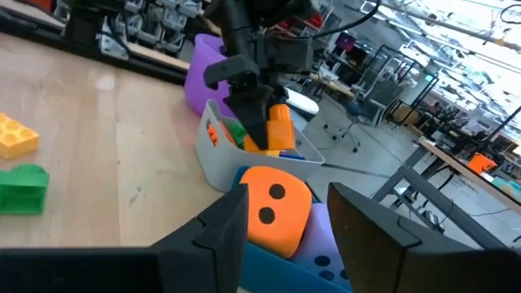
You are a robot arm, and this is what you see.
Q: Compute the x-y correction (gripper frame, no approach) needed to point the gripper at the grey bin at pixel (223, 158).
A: Shift 63mm to the left and 82mm down.
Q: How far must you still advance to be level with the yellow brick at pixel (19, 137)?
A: It's 156mm.
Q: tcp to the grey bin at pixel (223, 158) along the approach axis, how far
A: Still 232mm.
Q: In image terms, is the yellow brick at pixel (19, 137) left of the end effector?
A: yes
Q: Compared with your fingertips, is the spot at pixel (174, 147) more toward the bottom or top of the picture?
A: The spot at pixel (174, 147) is closer to the top edge than the fingertips.
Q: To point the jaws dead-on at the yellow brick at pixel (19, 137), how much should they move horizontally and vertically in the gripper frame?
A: Go 258mm to the left and 28mm down.
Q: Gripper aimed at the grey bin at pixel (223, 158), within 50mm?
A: no
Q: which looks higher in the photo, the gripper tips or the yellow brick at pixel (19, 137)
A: The yellow brick at pixel (19, 137) is higher in the photo.
